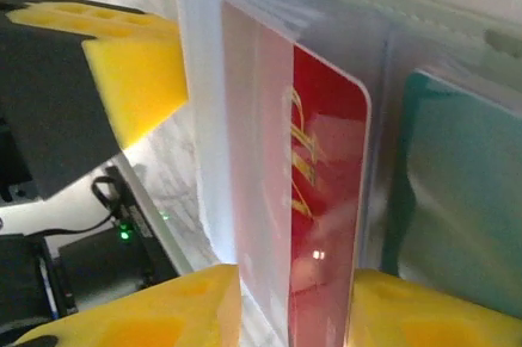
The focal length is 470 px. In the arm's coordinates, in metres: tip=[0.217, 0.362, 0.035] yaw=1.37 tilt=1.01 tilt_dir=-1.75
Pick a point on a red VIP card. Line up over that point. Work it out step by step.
Red VIP card: pixel (306, 111)
Where the gripper would land: (318, 278)
Offset right in the image ~ -0.006 m
Offset up in the image ~ 0.034 m
Image right, in the arm's axes = (cos(yaw), sin(yaw)) = (cos(1.37), sin(1.37)) = (0.199, 0.980)
Image up, in the arm's axes = (-sin(yaw), cos(yaw)) = (-0.980, 0.199)
Move = offset right * image right + offset up * image up = -0.006 * (0.199, 0.980) + 0.034 * (-0.980, 0.199) = (-0.035, 0.001) m
Goal = tip + move = (0.217, 0.362) + (-0.035, 0.001) = (0.182, 0.363) m
Length of the move = sqrt((-0.035)**2 + 0.001**2) = 0.035 m
Lined up before the move (within 0.02 m)? 0.035 >= 0.02, so no
